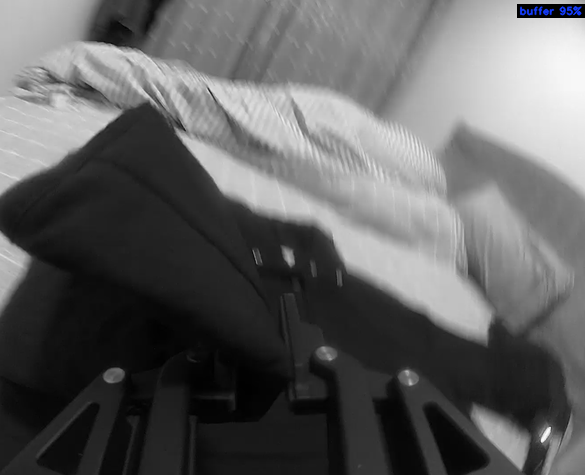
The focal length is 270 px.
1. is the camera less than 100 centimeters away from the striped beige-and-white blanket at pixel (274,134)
yes
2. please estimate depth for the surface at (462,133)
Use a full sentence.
From the viewpoint of this photo, the surface at (462,133) is 140.6 centimeters away.
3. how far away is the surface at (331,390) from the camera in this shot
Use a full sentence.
The distance between the lens and the surface at (331,390) is 6.8 centimeters.
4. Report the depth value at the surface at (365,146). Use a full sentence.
The camera sees the surface at (365,146) at a depth of 79.3 centimeters.
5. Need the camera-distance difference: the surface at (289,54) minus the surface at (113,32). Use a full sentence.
The front-to-back separation from the surface at (113,32) back to the surface at (289,54) is 58.7 centimeters.
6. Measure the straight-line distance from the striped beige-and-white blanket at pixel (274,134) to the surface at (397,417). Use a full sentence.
The 3D distance between the striped beige-and-white blanket at pixel (274,134) and the surface at (397,417) comes to 72.5 centimeters.
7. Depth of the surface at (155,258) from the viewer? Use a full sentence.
The range from the camera to the surface at (155,258) is 5.7 centimeters.
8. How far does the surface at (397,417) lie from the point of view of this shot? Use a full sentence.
The surface at (397,417) lies at roughly 6.0 centimeters from the camera.
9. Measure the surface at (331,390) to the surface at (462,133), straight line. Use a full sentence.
The surface at (462,133) lies at a distance from the surface at (331,390) of about 186.4 centimeters.
